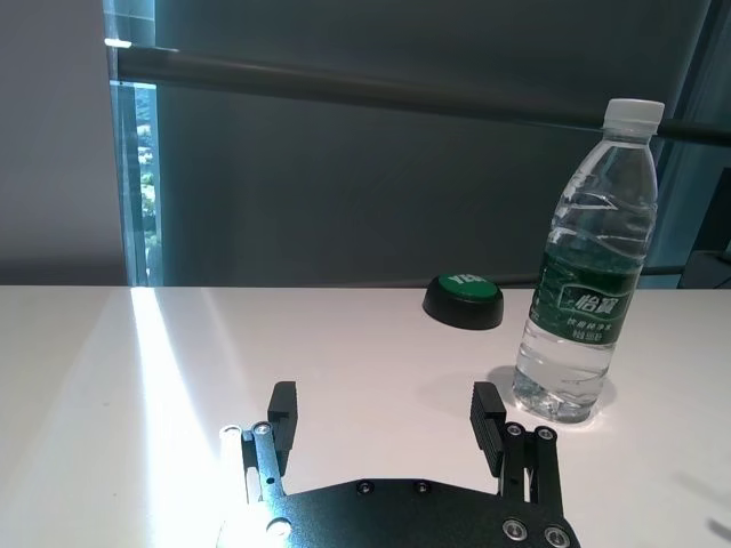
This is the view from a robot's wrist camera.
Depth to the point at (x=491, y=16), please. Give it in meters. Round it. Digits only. 1.00
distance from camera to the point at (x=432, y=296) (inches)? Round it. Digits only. 19
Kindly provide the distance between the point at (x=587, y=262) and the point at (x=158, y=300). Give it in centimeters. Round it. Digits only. 40
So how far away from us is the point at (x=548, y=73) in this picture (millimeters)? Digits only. 1105
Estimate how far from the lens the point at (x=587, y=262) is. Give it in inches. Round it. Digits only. 11
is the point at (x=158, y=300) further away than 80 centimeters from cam no
